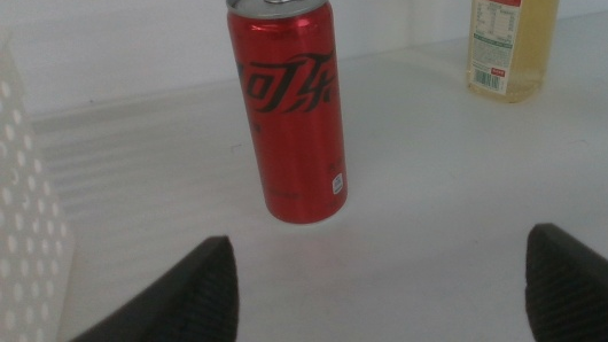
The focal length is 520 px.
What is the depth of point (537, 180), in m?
0.374
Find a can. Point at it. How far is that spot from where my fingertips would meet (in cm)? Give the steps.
Where the fingertips would meet: pixel (383, 270), depth ≈ 11.9 cm
Can: pixel (290, 101), depth ≈ 27.8 cm
Ahead = object depth - fingertip depth = 27.8 - 11.9 = 15.9 cm
Right of the fingertips ≈ -4.4 cm
Down from the fingertips ≈ -4.9 cm
Straight-line distance = sqrt(ahead^2 + right^2 + down^2) = sqrt(15.9^2 + (-4.4)^2 + (-4.9)^2) = 17.2 cm
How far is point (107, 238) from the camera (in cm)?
34.7
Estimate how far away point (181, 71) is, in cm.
49.8
